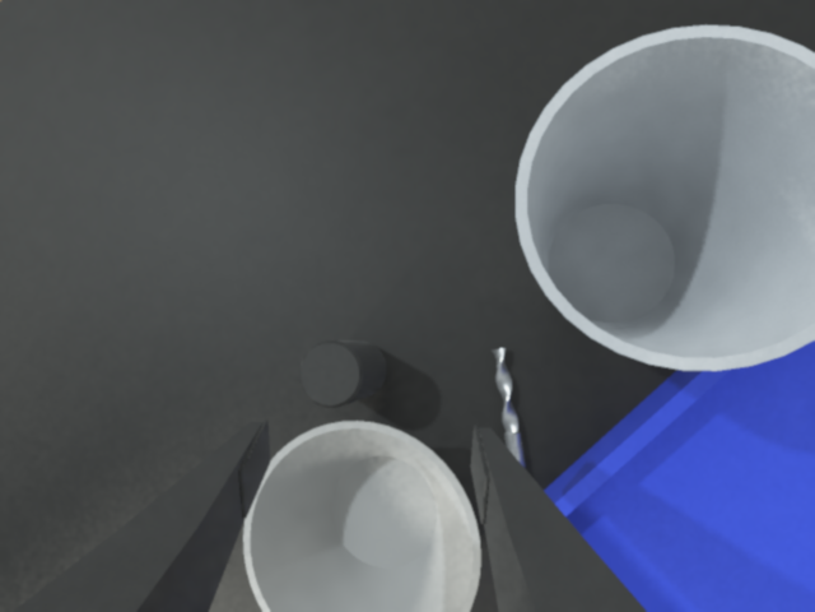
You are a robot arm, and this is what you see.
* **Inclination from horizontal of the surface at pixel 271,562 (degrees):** 66
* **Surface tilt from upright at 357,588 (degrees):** 25
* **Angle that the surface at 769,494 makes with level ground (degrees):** 0
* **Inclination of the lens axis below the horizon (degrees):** 78
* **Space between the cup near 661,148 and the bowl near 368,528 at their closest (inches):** 3
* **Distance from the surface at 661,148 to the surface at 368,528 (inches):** 8
